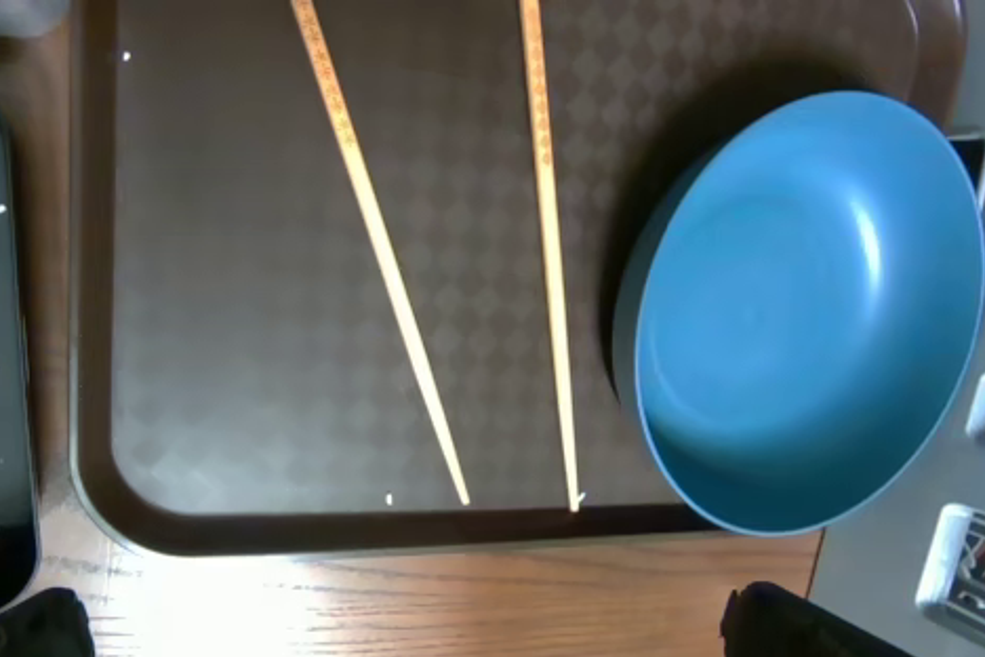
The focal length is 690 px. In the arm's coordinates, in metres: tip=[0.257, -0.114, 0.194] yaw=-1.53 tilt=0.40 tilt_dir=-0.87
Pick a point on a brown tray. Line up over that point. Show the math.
Brown tray: at (251, 428)
Where the gripper would land: (245, 362)
Offset right in the picture ≈ 0.001 m
Offset up in the picture ≈ -0.029 m
Picture right, in the arm's axes = (cos(yaw), sin(yaw)) = (cos(-1.53), sin(-1.53)) = (0.041, -0.999)
Picture up, in the arm's axes = (-sin(yaw), cos(yaw)) = (0.999, 0.041)
Move = offset right × picture right + offset up × picture up = 0.001 × (0.041, -0.999) + (-0.029) × (0.999, 0.041) = (-0.029, -0.002) m
New position = tip + move = (0.257, -0.114) + (-0.029, -0.002) = (0.228, -0.116) m
Length of the move = √((-0.029)² + (-0.002)²) = 0.029 m
Lined up before the move (within 0.02 m)? 0.029 ≥ 0.02, so no
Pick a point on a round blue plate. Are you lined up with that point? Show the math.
Round blue plate: at (807, 327)
Where the gripper would land: (245, 362)
Offset right in the picture ≈ 0.291 m
Offset up in the picture ≈ 0.004 m
Picture right, in the arm's axes = (cos(yaw), sin(yaw)) = (cos(-1.53), sin(-1.53)) = (0.041, -0.999)
Picture up, in the arm's axes = (-sin(yaw), cos(yaw)) = (0.999, 0.041)
Move = offset right × picture right + offset up × picture up = 0.291 × (0.041, -0.999) + 0.004 × (0.999, 0.041) = (0.016, -0.291) m
New position = tip + move = (0.257, -0.114) + (0.016, -0.291) = (0.273, -0.405) m
Length of the move = √(0.016² + (-0.291)²) = 0.291 m
Lined up (within 0.02 m)? 0.291 ≥ 0.02, so no
